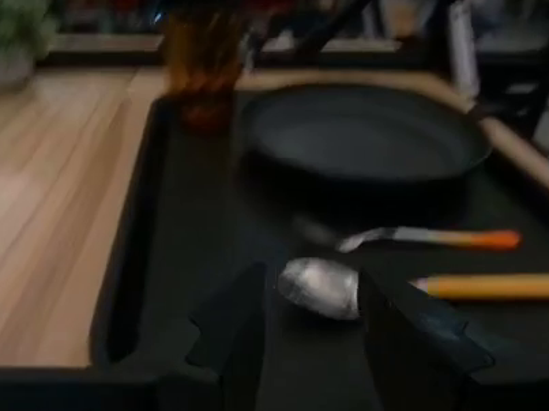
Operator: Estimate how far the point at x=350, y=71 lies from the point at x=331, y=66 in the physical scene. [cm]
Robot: 3 cm.
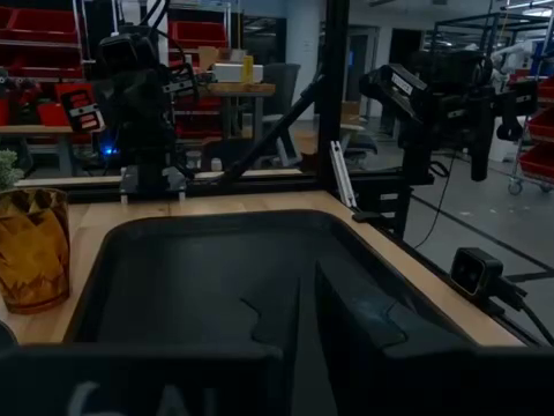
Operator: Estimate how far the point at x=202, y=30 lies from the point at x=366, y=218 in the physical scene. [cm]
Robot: 380 cm.
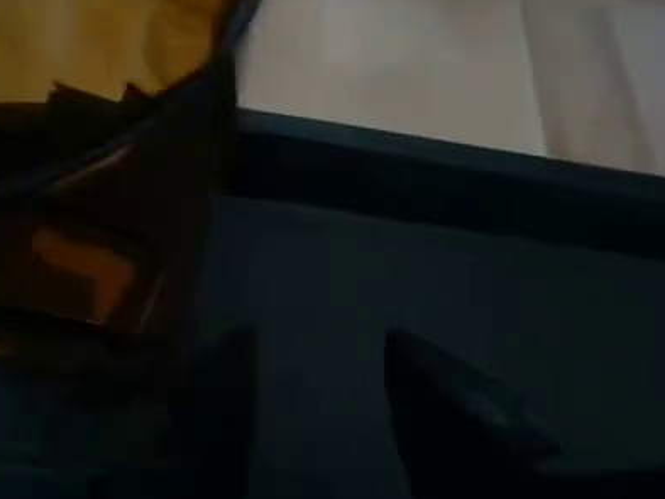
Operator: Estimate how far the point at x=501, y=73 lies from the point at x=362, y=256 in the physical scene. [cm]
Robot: 11 cm.
